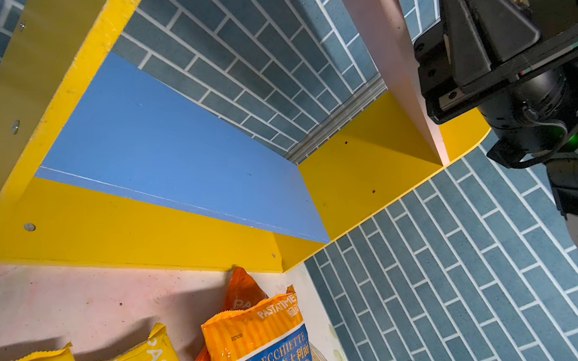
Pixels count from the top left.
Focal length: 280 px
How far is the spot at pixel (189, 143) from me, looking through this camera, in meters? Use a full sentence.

The spot at pixel (189, 143) has a depth from the camera of 0.387 metres.

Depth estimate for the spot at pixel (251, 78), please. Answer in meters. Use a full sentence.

From the viewpoint of this photo, the spot at pixel (251, 78) is 0.608 metres away.

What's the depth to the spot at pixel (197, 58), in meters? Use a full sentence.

The photo places the spot at pixel (197, 58) at a depth of 0.525 metres.

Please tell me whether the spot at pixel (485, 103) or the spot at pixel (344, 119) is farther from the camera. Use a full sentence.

In this photo, of the spot at pixel (485, 103) and the spot at pixel (344, 119), the more distant one is the spot at pixel (344, 119).

